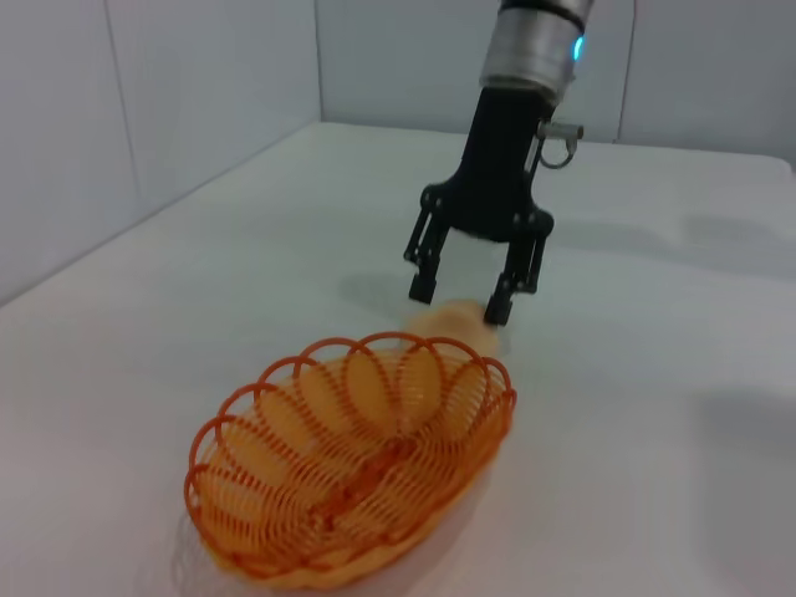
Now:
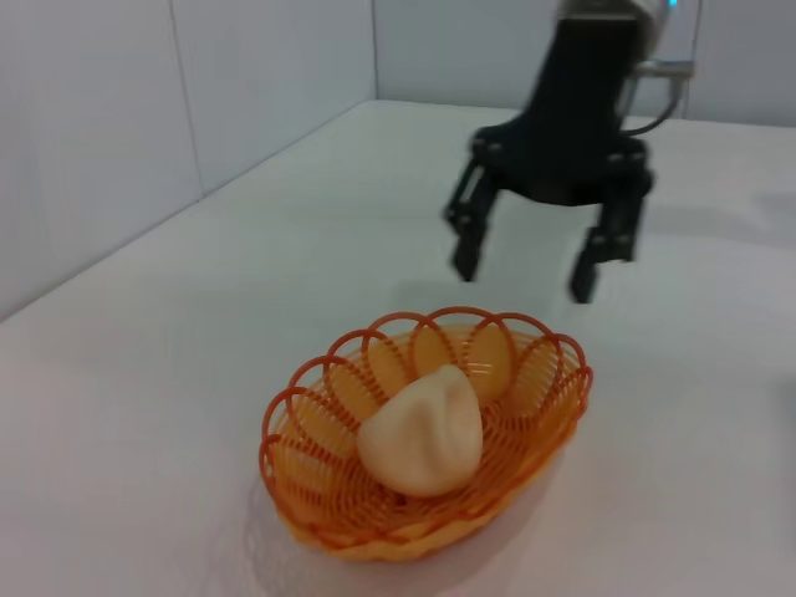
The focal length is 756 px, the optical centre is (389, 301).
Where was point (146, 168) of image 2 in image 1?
[83, 191]
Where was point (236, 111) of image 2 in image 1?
[177, 133]
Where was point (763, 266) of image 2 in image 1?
[686, 287]
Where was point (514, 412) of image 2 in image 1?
[443, 434]
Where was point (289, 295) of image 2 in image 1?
[227, 319]
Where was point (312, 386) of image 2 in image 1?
[243, 413]
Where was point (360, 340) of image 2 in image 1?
[291, 366]
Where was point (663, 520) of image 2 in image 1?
[583, 538]
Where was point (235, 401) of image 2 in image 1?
[168, 428]
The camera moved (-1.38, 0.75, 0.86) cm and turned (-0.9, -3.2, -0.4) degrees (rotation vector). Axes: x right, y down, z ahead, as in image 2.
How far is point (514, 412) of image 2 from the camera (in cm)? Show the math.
Same point in image 1: (443, 434)
Lens distortion: small
Without the rotation = (443, 434) rotated by (0.9, 3.2, 0.4) degrees = (485, 423)
Shift in x = 485 − 514 = -29 px
Pixels from centre = 485 − 389 = 96 px
Depth = (focal length × move right − pixels from centre × move ahead) ÷ shift = (756 × (-1.38) − 96 × 0.86) ÷ (-29) = (-1043.28 − 82.56) ÷ (-29) = -1125.84 ÷ (-29) = 38.8 cm
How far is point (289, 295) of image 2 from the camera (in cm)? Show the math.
Same point in image 1: (227, 319)
Lens distortion: small
Without the rotation = (227, 319) rotated by (0.9, 3.2, 0.4) degrees = (271, 306)
Shift in x = 271 − 289 = -18 px
Pixels from centre = 271 − 389 = -118 px
Depth = (focal length × move right − pixels from centre × move ahead) ÷ shift = (756 × (-1.38) − (-118) × 0.86) ÷ (-18) = (-1043.28 − (-101.48)) ÷ (-18) = -941.8 ÷ (-18) = 52.3 cm
